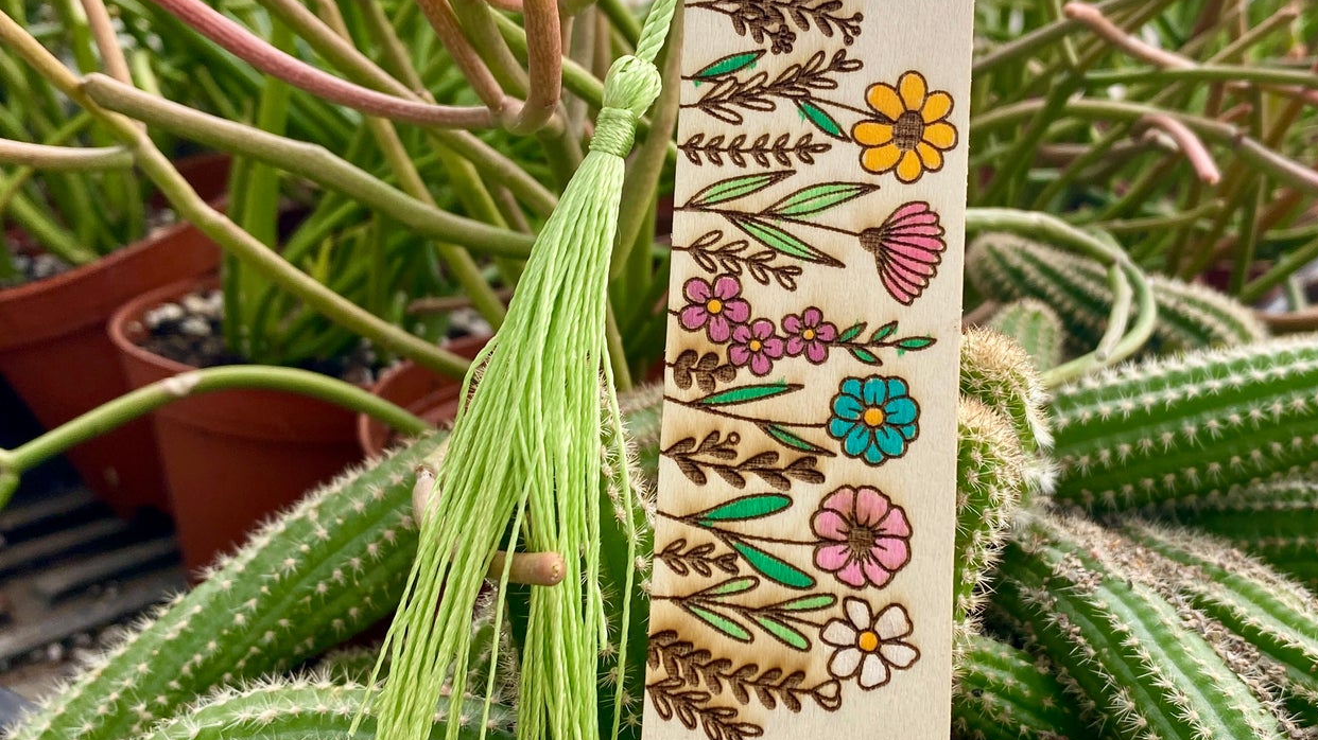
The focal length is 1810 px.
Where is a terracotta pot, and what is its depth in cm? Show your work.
Position in the image: (229, 443)
Opposite edges: (113, 312), (284, 508)
Size in pixels = sqrt((284 - 113)^2 + (508 - 312)^2) = 260 px
Physical size: about 6.7 cm
Depth = focal length * physical size / size in pixels = 1810 * 6.7 / 260 = 46.6 cm
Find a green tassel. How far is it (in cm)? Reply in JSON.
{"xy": [549, 437], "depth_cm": 23.8}
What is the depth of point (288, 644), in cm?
32.6
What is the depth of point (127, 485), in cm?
53.4
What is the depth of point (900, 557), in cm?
25.4
